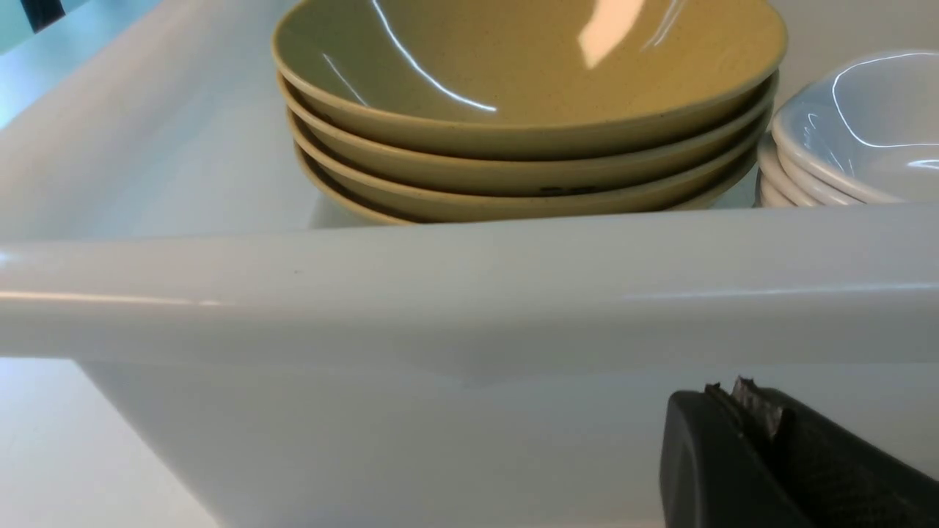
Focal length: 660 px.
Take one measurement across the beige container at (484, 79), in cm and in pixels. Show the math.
Physical size: about 17.2 cm
Opposite edges: (287, 79), (764, 79)
Size in the image = 764 - 287 = 477 px
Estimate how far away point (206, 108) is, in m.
0.285
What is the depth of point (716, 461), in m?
0.093
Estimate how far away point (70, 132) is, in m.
0.209
